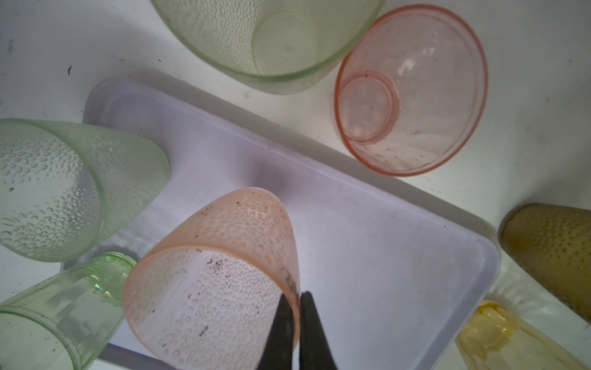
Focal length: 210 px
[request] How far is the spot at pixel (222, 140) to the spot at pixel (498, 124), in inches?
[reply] Approx. 9.1 inches
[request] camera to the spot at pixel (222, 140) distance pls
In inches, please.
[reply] Approx. 7.0 inches
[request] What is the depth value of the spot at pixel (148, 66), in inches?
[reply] Approx. 6.6 inches
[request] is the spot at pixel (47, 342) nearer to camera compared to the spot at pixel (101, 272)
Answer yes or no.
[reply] Yes
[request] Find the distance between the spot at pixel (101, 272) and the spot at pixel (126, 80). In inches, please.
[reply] Approx. 5.9 inches
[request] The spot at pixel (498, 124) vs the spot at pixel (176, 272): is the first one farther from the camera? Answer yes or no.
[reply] Yes
